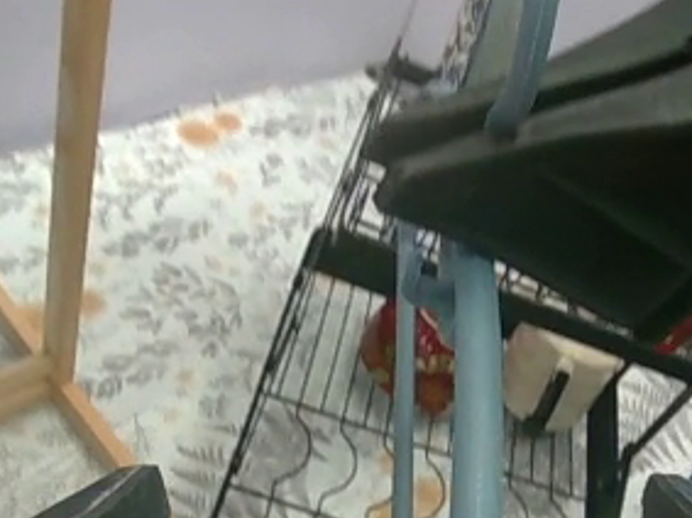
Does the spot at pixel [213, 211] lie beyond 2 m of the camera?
No.
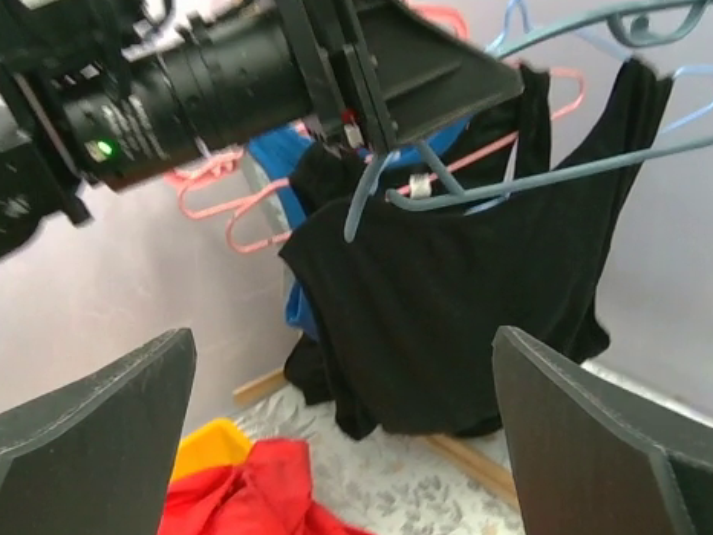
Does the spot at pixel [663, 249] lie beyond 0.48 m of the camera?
Yes.
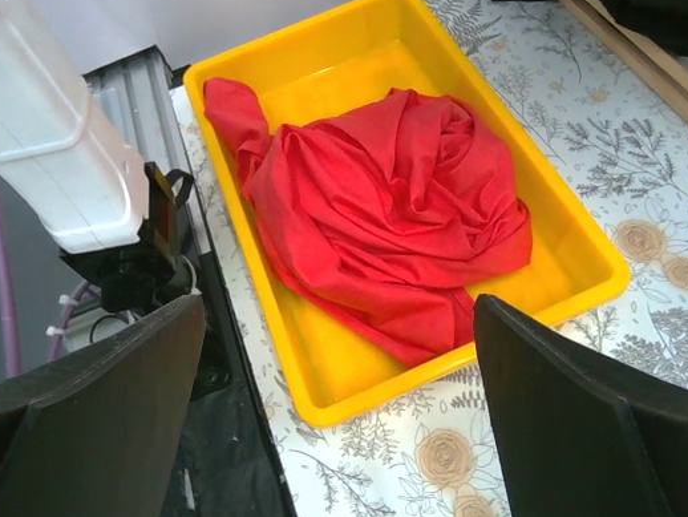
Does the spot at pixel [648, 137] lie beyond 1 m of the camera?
No.
